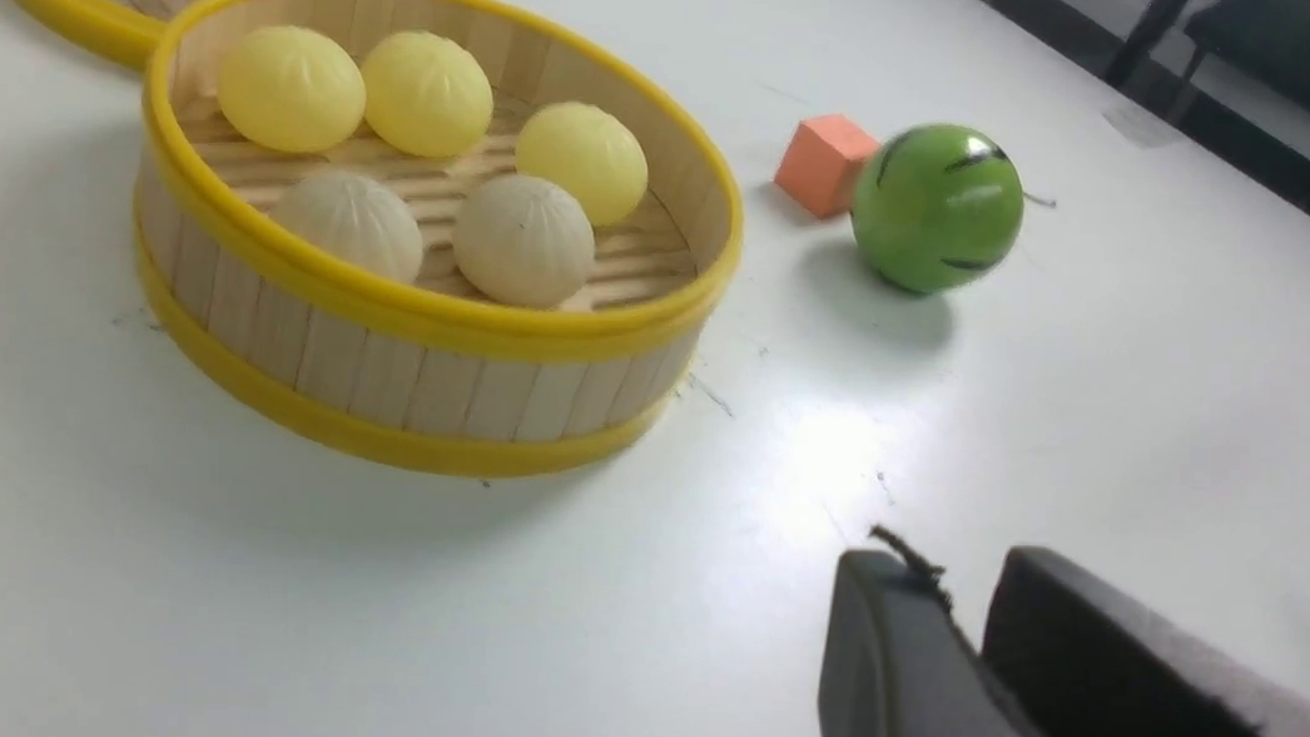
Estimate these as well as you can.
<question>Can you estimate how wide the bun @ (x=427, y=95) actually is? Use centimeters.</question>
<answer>5</answer>
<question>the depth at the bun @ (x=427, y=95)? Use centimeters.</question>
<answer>45</answer>
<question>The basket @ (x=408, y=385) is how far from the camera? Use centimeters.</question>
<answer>35</answer>
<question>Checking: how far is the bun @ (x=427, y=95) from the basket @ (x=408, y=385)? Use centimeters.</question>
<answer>14</answer>
